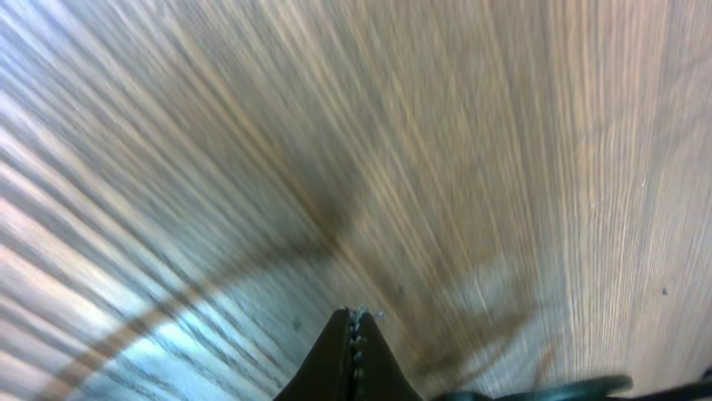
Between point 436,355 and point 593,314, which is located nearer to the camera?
point 436,355

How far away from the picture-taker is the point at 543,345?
0.21 metres

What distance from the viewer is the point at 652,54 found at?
0.13 meters

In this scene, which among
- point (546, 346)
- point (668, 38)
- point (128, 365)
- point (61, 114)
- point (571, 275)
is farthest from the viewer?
point (546, 346)

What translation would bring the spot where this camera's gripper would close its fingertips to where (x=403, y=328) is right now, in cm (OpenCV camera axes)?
(1.9, 1.6, 4.7)

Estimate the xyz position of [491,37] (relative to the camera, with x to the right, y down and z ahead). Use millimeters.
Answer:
(36, -45, 98)

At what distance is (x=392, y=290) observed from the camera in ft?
0.42

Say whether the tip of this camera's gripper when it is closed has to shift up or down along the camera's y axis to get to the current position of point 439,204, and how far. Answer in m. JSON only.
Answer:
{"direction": "up", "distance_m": 0.033}

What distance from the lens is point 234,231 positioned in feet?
0.30

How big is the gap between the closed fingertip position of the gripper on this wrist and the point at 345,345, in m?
0.02

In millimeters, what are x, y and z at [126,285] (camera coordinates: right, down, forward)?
(-57, 21, 88)

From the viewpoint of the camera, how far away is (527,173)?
0.13 meters

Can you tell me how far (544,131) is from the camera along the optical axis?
12.4 cm

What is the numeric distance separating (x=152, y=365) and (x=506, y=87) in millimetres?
131

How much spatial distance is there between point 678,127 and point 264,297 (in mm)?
189

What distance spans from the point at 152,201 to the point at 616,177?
0.18 meters

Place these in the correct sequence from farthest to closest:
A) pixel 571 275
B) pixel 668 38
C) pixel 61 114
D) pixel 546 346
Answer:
pixel 546 346 > pixel 571 275 > pixel 668 38 > pixel 61 114

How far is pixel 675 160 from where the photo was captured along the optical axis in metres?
0.17

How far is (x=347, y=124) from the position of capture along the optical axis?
9.2 centimetres

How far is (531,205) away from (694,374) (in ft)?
1.62

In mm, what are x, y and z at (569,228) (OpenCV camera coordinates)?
(94, 12, 160)

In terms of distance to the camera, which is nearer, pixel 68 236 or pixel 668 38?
pixel 68 236

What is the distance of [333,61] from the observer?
0.274ft

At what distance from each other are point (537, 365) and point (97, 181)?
0.24 m

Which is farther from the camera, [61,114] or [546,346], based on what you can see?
[546,346]

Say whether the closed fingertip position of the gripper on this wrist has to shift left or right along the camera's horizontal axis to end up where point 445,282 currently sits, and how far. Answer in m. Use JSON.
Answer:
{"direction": "right", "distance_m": 0.035}

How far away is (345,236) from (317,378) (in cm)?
5.2
